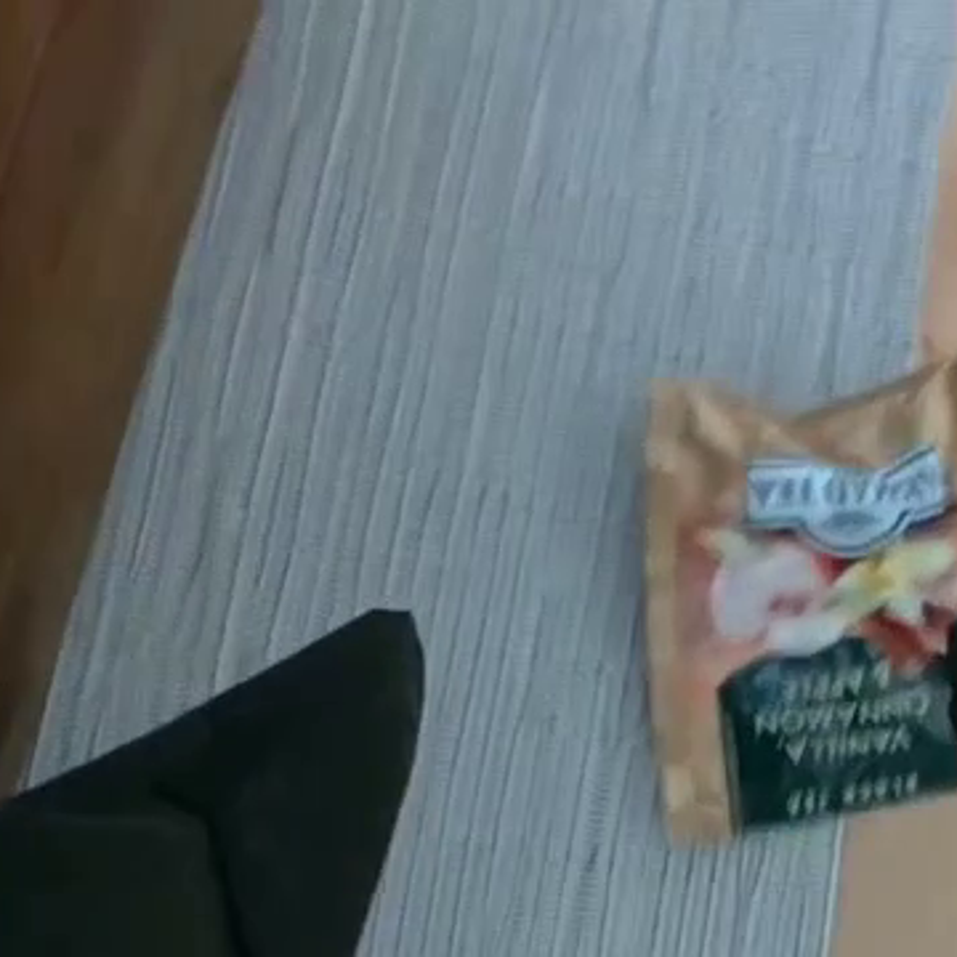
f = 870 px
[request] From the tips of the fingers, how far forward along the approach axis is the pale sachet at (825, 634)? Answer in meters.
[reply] 0.030 meters
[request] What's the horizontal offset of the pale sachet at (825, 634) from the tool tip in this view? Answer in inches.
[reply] right by 1.0 inches
